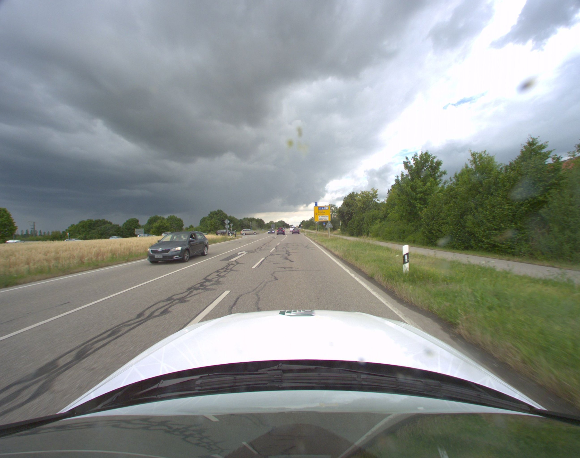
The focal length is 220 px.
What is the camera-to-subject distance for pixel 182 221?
79.7 m

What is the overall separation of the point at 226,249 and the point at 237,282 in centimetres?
1128

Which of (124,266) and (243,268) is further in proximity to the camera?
(124,266)

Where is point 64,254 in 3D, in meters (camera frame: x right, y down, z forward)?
(-10.36, 1.19, 9.81)

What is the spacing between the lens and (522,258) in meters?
8.86

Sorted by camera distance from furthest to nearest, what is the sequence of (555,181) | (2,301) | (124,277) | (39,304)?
(555,181) → (124,277) → (2,301) → (39,304)

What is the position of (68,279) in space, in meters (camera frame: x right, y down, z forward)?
(-7.54, 1.71, 7.26)

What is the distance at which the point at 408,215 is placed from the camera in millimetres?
24107

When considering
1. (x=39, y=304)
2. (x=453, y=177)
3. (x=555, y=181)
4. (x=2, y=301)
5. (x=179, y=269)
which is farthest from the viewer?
(x=453, y=177)

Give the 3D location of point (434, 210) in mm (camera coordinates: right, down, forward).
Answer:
(10020, -1173, 15436)

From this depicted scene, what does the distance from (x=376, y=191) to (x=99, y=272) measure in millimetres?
34365

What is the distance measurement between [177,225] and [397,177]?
7594 cm

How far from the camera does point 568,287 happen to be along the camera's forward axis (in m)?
4.20

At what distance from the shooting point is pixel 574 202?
311 inches

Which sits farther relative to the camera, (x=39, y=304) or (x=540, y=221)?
(x=540, y=221)

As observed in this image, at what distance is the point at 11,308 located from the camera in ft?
14.9

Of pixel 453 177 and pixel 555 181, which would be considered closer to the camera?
pixel 555 181

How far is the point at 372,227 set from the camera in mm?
27770

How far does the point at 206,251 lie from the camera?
13118 mm

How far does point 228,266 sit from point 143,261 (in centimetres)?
557

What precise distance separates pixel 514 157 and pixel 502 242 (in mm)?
4323

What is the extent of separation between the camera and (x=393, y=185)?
73.0 feet

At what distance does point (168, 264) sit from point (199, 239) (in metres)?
2.14
